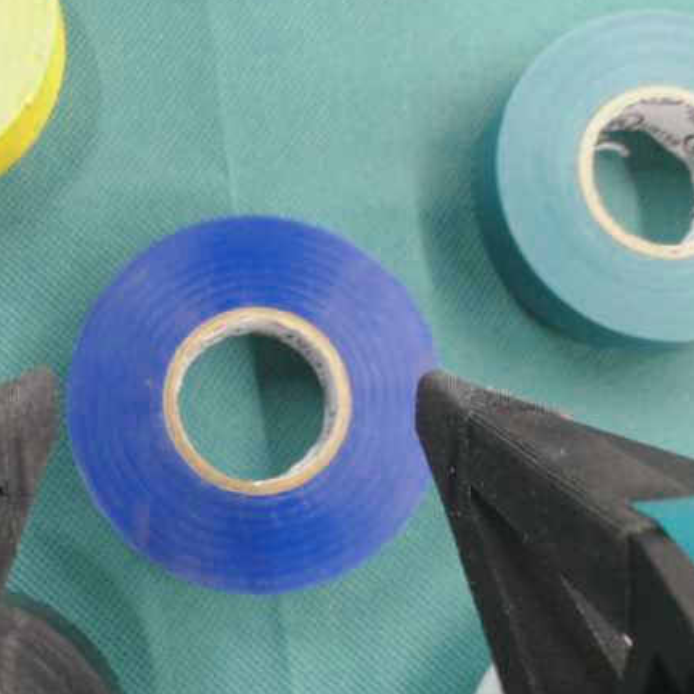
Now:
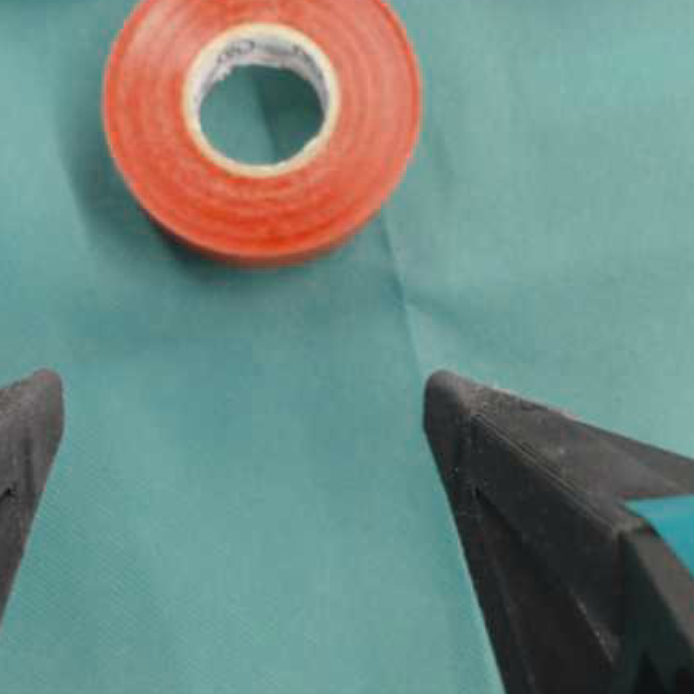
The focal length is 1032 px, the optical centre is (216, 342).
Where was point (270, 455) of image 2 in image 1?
out of view
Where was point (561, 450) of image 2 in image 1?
on the gripper
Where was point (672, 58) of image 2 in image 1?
out of view
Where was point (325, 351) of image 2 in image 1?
out of view
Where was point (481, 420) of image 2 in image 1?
on the gripper
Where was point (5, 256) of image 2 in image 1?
out of view
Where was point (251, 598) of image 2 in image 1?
out of view
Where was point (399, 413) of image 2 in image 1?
out of view
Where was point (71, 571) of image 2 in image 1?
out of view
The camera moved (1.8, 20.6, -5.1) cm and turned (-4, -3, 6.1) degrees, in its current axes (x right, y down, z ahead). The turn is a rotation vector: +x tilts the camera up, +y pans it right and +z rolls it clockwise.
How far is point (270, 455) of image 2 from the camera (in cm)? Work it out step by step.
In image 1: out of view, so can't triangulate
Depth: about 25.2 cm
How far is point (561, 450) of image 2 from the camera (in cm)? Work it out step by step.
In image 1: it moves with the camera, so can't triangulate
Depth: about 12.2 cm
